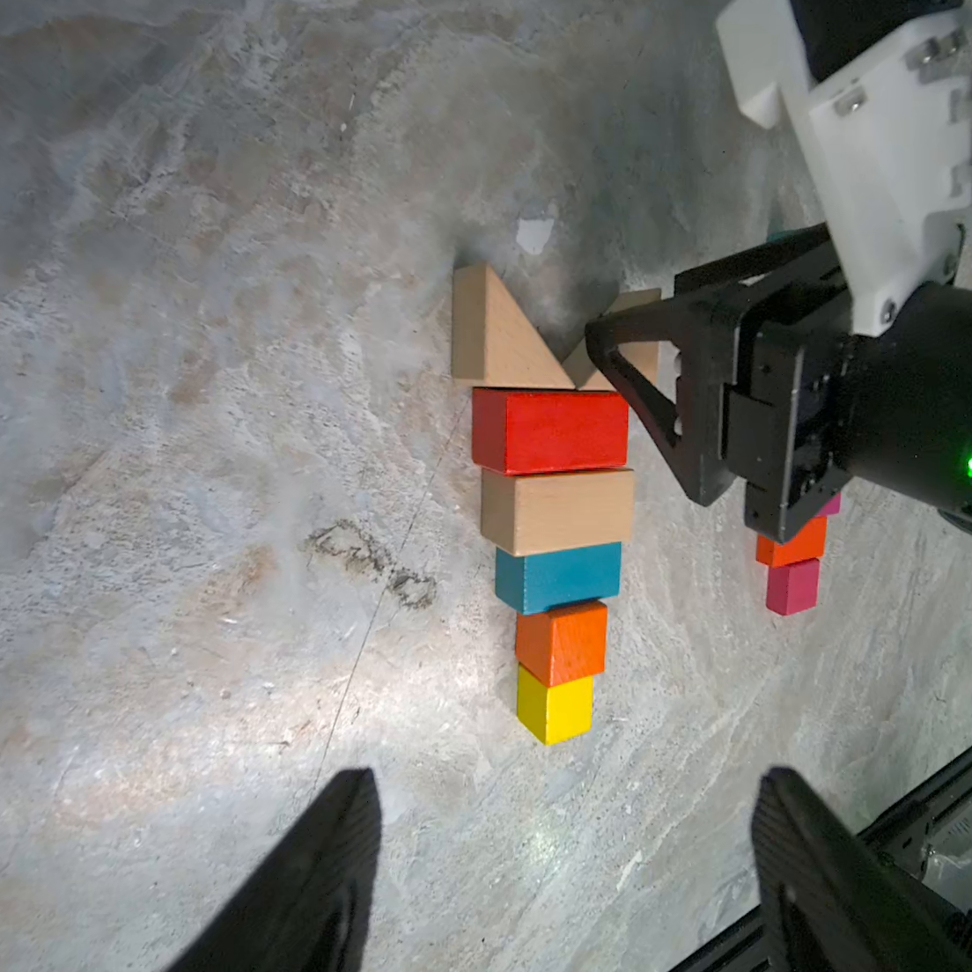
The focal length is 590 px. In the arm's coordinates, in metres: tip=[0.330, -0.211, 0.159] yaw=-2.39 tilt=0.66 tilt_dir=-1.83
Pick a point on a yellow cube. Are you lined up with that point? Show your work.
Yellow cube: at (557, 711)
Where the gripper would land, going straight down: (339, 559)
Gap right in the image ≈ 0.081 m
Gap up in the image ≈ -0.072 m
Image right, in the arm's axes = (cos(yaw), sin(yaw)) = (cos(-2.39), sin(-2.39)) = (-0.731, -0.683)
Image up, in the arm's axes = (-sin(yaw), cos(yaw)) = (0.683, -0.731)
Move = gap right × image right + gap up × image up = 0.081 × (-0.731, -0.683) + (-0.072) × (0.683, -0.731) = (-0.108, -0.003) m
New position = tip + move = (0.330, -0.211) + (-0.108, -0.003) = (0.222, -0.214) m
Length of the move = √((-0.108)² + (-0.003)²) = 0.108 m
Lined up (within 0.02 m)? 0.108 ≥ 0.02, so no
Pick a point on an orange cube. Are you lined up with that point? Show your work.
Orange cube: at (557, 638)
Where the gripper would land, going straight down: (339, 559)
Gap right in the image ≈ 0.079 m
Gap up in the image ≈ -0.038 m
Image right, in the arm's axes = (cos(yaw), sin(yaw)) = (cos(-2.39), sin(-2.39)) = (-0.731, -0.683)
Image up, in the arm's axes = (-sin(yaw), cos(yaw)) = (0.683, -0.731)
Move = gap right × image right + gap up × image up = 0.079 × (-0.731, -0.683) + (-0.038) × (0.683, -0.731) = (-0.084, -0.026) m
New position = tip + move = (0.330, -0.211) + (-0.084, -0.026) = (0.246, -0.237) m
Length of the move = √((-0.084)² + (-0.026)²) = 0.088 m
Lined up (within 0.02 m)? 0.088 ≥ 0.02, so no
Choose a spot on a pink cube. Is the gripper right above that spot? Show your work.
Pink cube: at (792, 584)
Where the gripper would land, going straight down: (339, 559)
Gap right in the image ≈ 0.252 m
Gap up in the image ≈ -0.054 m
Image right, in the arm's axes = (cos(yaw), sin(yaw)) = (cos(-2.39), sin(-2.39)) = (-0.731, -0.683)
Image up, in the arm's axes = (-sin(yaw), cos(yaw)) = (0.683, -0.731)
Move = gap right × image right + gap up × image up = 0.252 × (-0.731, -0.683) + (-0.054) × (0.683, -0.731) = (-0.221, -0.133) m
New position = tip + move = (0.330, -0.211) + (-0.221, -0.133) = (0.109, -0.344) m
Length of the move = √((-0.221)² + (-0.133)²) = 0.258 m
Lined up (within 0.02 m)? 0.258 ≥ 0.02, so no
